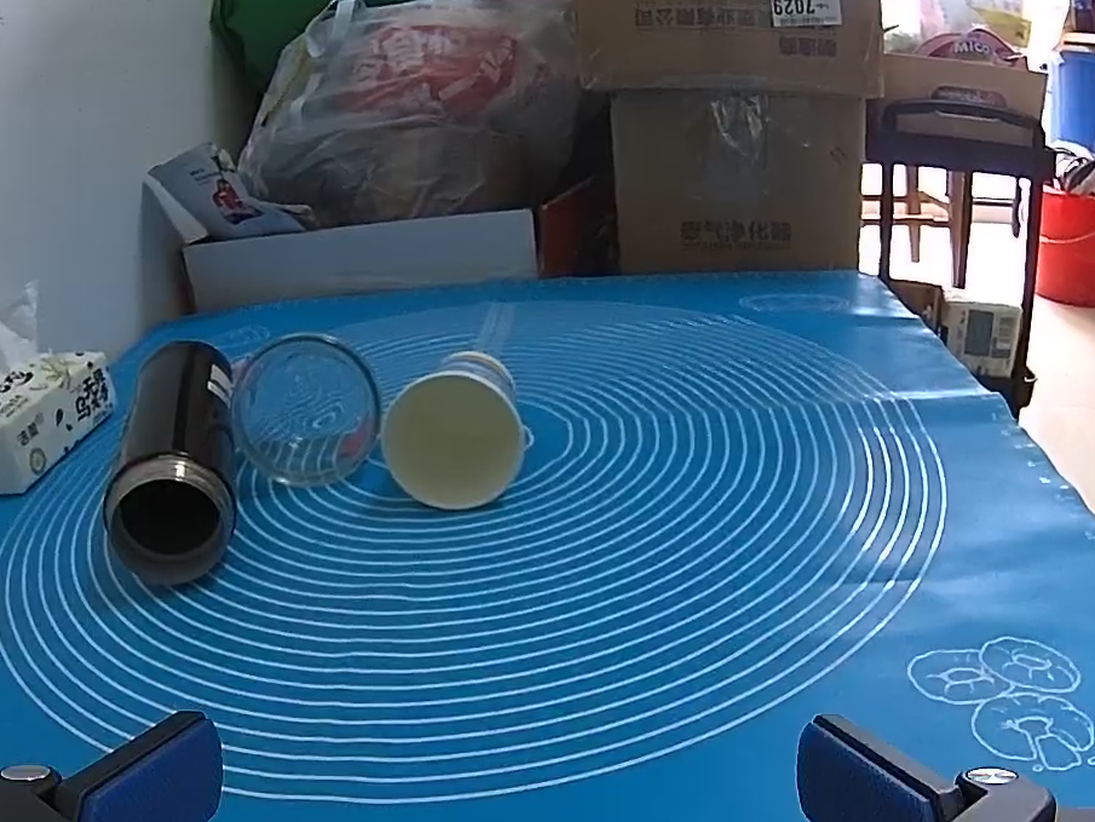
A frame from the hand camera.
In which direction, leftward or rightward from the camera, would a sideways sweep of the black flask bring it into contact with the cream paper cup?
rightward
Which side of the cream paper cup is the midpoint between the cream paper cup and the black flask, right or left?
left
